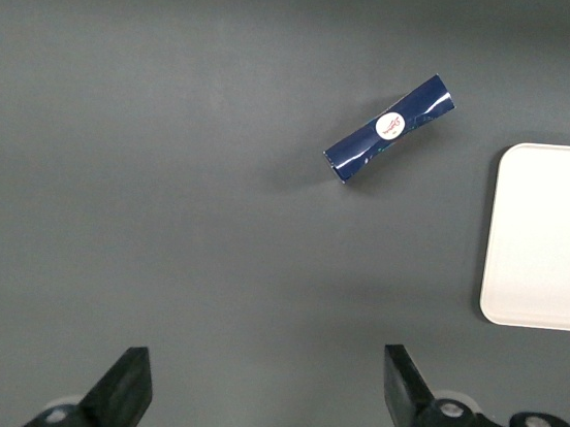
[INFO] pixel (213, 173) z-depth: 0.57 m
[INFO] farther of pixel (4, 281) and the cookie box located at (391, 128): pixel (4, 281)
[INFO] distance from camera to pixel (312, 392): 0.62 m
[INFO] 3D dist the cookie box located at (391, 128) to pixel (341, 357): 0.35 m
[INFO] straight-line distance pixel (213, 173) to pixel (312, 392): 0.37 m
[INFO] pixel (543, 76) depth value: 0.52 m
